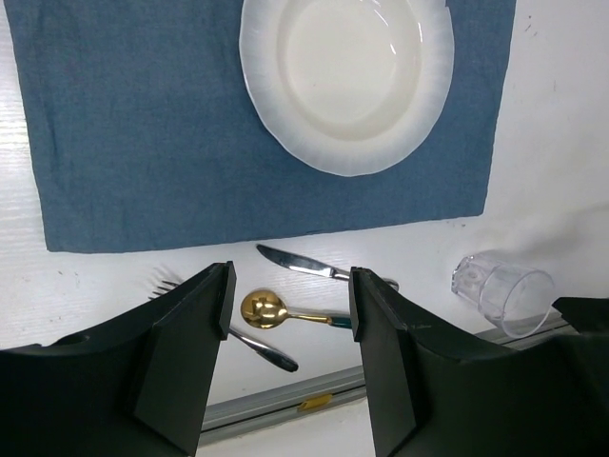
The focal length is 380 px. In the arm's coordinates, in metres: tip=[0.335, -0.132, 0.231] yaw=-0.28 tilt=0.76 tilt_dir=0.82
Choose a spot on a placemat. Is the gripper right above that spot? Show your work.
Placemat: pixel (155, 156)
Where the gripper would land: (208, 202)
Offset right in the picture ≈ -0.042 m
Offset up in the picture ≈ 0.042 m
Picture right, in the arm's axes = (cos(yaw), sin(yaw)) = (cos(-0.28), sin(-0.28)) = (0.961, -0.276)
Picture up, in the arm's axes = (-sin(yaw), cos(yaw)) = (0.276, 0.961)
Move = offset right × picture right + offset up × picture up = -0.042 × (0.961, -0.276) + 0.042 × (0.276, 0.961) = (-0.029, 0.052) m
Goal = tip + move = (0.335, -0.132) + (-0.029, 0.052) = (0.306, -0.080) m
Distance to move = √((-0.029)² + 0.052²) = 0.060 m
Lined up (within 0.02 m)? 0.060 ≥ 0.02, so no
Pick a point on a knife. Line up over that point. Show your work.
Knife: pixel (295, 262)
Where the gripper would land: (208, 202)
Offset right in the picture ≈ 0.088 m
Offset up in the picture ≈ -0.068 m
Picture right, in the arm's axes = (cos(yaw), sin(yaw)) = (cos(-0.28), sin(-0.28)) = (0.961, -0.276)
Picture up, in the arm's axes = (-sin(yaw), cos(yaw)) = (0.276, 0.961)
Move = offset right × picture right + offset up × picture up = 0.088 × (0.961, -0.276) + (-0.068) × (0.276, 0.961) = (0.066, -0.090) m
Goal = tip + move = (0.335, -0.132) + (0.066, -0.090) = (0.401, -0.222) m
Distance to move = √(0.066² + (-0.090)²) = 0.112 m
Lined up before moving (within 0.02 m)? 0.112 ≥ 0.02, so no
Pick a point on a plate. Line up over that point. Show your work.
Plate: pixel (347, 76)
Where the gripper would land: (208, 202)
Offset right in the picture ≈ 0.136 m
Offset up in the picture ≈ 0.117 m
Picture right, in the arm's axes = (cos(yaw), sin(yaw)) = (cos(-0.28), sin(-0.28)) = (0.961, -0.276)
Picture up, in the arm's axes = (-sin(yaw), cos(yaw)) = (0.276, 0.961)
Move = offset right × picture right + offset up × picture up = 0.136 × (0.961, -0.276) + 0.117 × (0.276, 0.961) = (0.163, 0.075) m
Goal = tip + move = (0.335, -0.132) + (0.163, 0.075) = (0.498, -0.057) m
Distance to move = √(0.163² + 0.075²) = 0.179 m
Lined up before moving (within 0.02 m)? 0.179 ≥ 0.02, so no
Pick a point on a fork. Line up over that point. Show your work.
Fork: pixel (282, 361)
Where the gripper would land: (208, 202)
Offset right in the picture ≈ 0.074 m
Offset up in the picture ≈ -0.185 m
Picture right, in the arm's axes = (cos(yaw), sin(yaw)) = (cos(-0.28), sin(-0.28)) = (0.961, -0.276)
Picture up, in the arm's axes = (-sin(yaw), cos(yaw)) = (0.276, 0.961)
Move = offset right × picture right + offset up × picture up = 0.074 × (0.961, -0.276) + (-0.185) × (0.276, 0.961) = (0.020, -0.198) m
Goal = tip + move = (0.335, -0.132) + (0.020, -0.198) = (0.355, -0.330) m
Distance to move = √(0.020² + (-0.198)²) = 0.199 m
Lined up before moving (within 0.02 m)? 0.199 ≥ 0.02, so no
